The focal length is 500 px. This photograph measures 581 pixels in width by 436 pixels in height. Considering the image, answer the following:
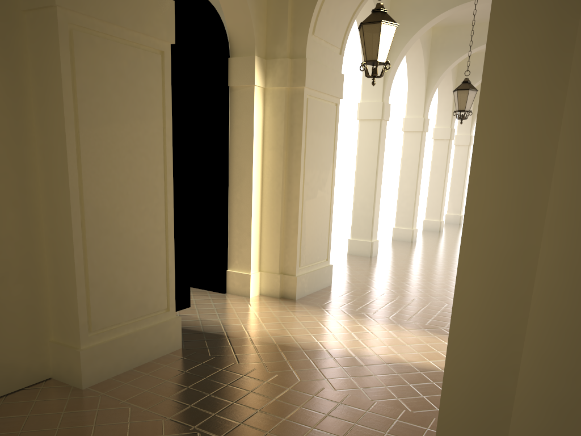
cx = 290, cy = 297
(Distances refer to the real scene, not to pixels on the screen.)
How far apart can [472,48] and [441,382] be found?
12.9 metres

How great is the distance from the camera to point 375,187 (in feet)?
43.3

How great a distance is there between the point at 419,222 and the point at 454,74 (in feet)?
22.5

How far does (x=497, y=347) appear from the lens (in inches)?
119

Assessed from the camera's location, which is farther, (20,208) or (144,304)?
(144,304)

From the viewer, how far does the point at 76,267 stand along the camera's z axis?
16.0 feet

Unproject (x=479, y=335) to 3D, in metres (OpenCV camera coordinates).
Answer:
(1.16, 0.23, 3.06)

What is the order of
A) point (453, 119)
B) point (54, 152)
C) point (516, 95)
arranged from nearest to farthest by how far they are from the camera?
1. point (516, 95)
2. point (54, 152)
3. point (453, 119)

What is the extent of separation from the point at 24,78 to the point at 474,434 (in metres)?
4.87

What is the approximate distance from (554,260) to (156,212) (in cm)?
466

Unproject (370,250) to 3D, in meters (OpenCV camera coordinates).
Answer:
(2.18, -1.27, 13.57)

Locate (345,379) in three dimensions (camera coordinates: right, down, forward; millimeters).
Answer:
(630, 936, 5659)

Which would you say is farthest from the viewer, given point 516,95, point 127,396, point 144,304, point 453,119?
point 453,119

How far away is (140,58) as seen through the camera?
16.9 ft

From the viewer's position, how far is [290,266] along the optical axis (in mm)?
8897

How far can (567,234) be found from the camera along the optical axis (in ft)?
6.06

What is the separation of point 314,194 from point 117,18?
476 cm

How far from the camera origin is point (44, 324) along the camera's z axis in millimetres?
5193

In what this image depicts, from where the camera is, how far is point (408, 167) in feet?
53.8

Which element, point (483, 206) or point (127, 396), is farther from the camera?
point (127, 396)

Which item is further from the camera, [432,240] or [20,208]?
[432,240]

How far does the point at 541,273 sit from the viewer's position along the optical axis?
6.28ft

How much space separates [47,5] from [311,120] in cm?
485
